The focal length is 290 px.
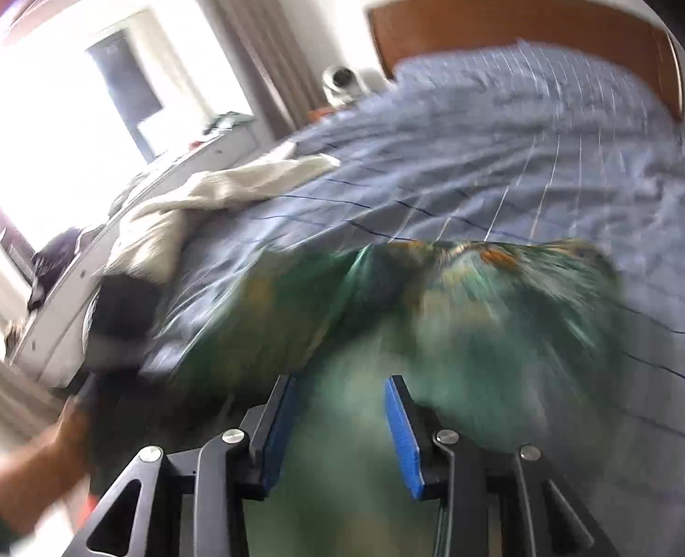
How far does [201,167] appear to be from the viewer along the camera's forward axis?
5.140 ft

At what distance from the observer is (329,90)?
156.2cm

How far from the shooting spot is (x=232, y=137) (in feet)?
5.40

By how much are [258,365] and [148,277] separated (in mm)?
343

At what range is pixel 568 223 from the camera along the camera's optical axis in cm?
25.5

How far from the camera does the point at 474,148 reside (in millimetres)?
440

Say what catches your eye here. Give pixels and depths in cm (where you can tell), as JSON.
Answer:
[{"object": "wooden headboard", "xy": [529, 27]}, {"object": "bright window", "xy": [66, 101]}, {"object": "green garment", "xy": [483, 310]}, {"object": "cream blanket", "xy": [195, 194], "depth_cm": 49.3}]

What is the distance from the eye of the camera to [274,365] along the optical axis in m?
0.17

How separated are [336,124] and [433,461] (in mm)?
926

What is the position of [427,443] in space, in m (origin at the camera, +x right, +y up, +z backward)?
(0.025, -0.048, -0.071)

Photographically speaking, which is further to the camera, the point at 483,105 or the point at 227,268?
the point at 483,105

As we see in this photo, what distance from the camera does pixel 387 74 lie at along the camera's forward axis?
1.33 meters

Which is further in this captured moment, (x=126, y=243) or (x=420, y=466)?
(x=126, y=243)

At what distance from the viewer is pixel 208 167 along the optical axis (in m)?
1.61

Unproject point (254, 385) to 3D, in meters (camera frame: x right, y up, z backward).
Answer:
(-0.057, -0.068, -0.170)

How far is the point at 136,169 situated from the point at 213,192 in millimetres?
2263

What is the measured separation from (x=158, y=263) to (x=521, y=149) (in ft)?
2.20

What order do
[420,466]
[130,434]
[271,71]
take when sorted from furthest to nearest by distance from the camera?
[271,71] > [130,434] > [420,466]
